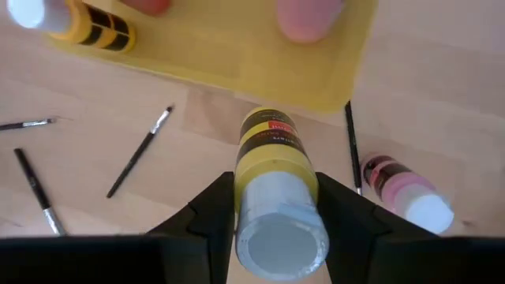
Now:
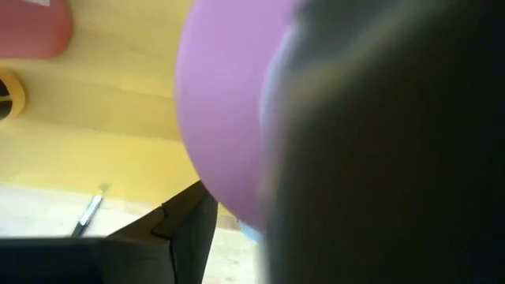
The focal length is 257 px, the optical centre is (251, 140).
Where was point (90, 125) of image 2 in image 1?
[168, 65]
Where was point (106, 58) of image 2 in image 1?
[187, 21]
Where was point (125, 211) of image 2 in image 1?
[179, 131]
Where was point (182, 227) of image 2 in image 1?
on the gripper
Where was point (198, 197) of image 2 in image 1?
on the gripper
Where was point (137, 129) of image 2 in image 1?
[198, 70]
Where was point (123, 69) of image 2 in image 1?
[196, 28]
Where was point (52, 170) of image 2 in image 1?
[137, 96]
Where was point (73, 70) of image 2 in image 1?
[165, 27]
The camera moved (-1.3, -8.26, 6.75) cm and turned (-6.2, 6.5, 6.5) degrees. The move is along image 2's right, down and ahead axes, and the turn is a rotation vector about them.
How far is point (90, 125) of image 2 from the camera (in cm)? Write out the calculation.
Same point in image 1: (168, 65)
Lens distortion: small
With the camera's turn undone = (168, 65) rotated by (6.2, -6.5, -6.5) degrees = (120, 42)
Parallax in y = 42 - 125 = -83 px
Pixels from centre = 42 - 140 = -98 px
Depth = (focal length × move down - pixels from centre × move ahead) / parallax = (257 × (-8.26) - (-98) × 6.75) / (-83) = (-2122.82 - (-661.5)) / (-83) = -1461.32 / (-83) = 17.6 cm
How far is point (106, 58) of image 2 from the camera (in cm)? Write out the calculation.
Same point in image 1: (187, 21)
Lens distortion: small
With the camera's turn undone = (187, 21) rotated by (6.2, -6.5, -6.5) degrees = (134, -10)
Parallax in y = -10 - 58 = -68 px
Pixels from centre = -10 - 140 = -150 px
Depth = (focal length × move down - pixels from centre × move ahead) / parallax = (257 × (-8.26) - (-150) × 6.75) / (-68) = (-2122.82 - (-1012.5)) / (-68) = -1110.32 / (-68) = 16.3 cm
